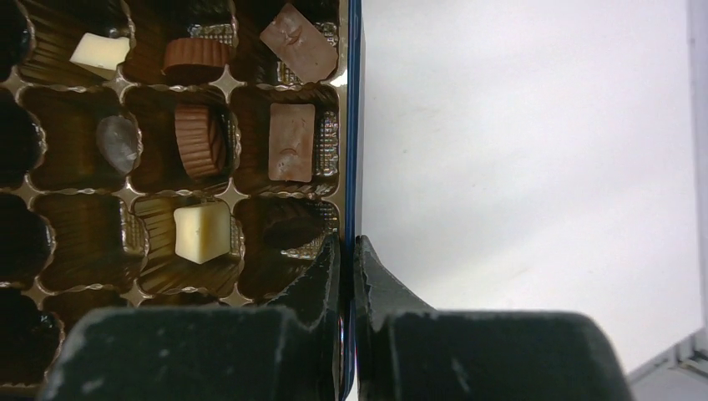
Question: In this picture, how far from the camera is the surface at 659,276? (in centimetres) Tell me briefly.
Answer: Maybe 38.7 cm.

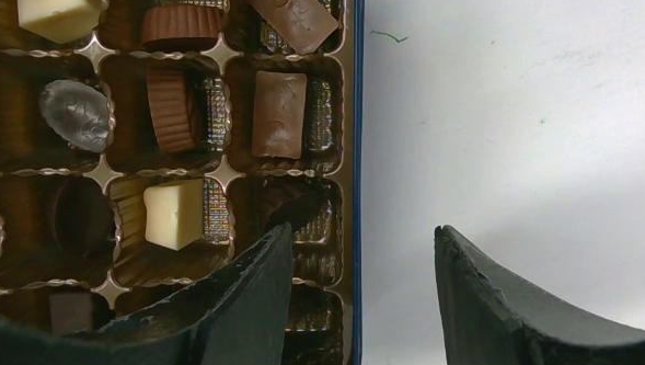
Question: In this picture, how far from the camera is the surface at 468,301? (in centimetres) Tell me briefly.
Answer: Maybe 9.6 cm.

